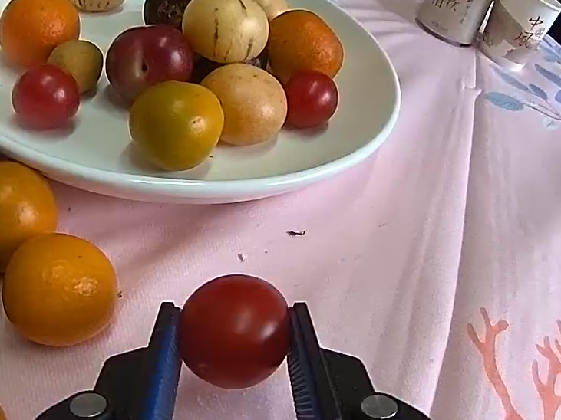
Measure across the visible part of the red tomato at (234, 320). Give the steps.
True size ≈ 2.9 cm
Edges: (234, 274), (234, 388)
Size in the image = 388 − 274 = 114 px
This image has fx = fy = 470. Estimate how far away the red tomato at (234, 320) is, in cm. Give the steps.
Distance = focal length × true size ÷ size in the image = 470 × 2.9 ÷ 114 = 12.0 cm
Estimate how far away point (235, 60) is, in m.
0.219
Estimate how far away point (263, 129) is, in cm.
21.1
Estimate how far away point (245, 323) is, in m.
0.112
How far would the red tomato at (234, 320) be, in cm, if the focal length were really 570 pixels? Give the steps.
Distance = focal length × true size ÷ size in the image = 570 × 2.9 ÷ 114 = 14.5 cm
